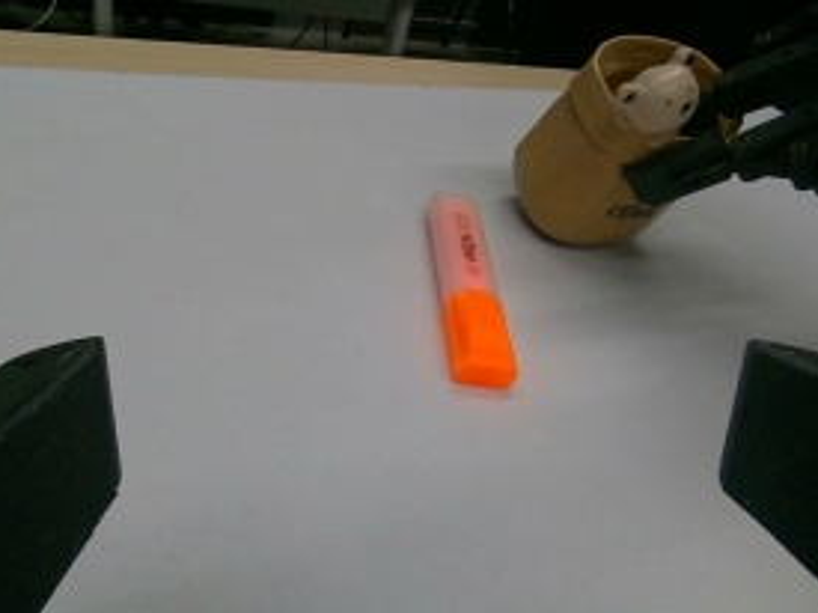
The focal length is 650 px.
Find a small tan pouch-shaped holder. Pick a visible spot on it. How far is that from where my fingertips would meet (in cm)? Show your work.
Where the fingertips would meet: at (435, 369), depth ≈ 11.2 cm
Small tan pouch-shaped holder: at (581, 203), depth ≈ 31.6 cm
Ahead = object depth - fingertip depth = 31.6 - 11.2 = 20.4 cm
Right of the fingertips ≈ 9.0 cm
Down from the fingertips ≈ -7.7 cm
Total distance = √(ahead² + right² + down²) = √(20.4² + 9.0² + (-7.7)²) = 23.6 cm
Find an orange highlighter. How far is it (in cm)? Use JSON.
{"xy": [480, 346], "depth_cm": 24.5}
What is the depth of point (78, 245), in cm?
25.1
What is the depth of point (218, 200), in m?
0.294
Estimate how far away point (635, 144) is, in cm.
28.5
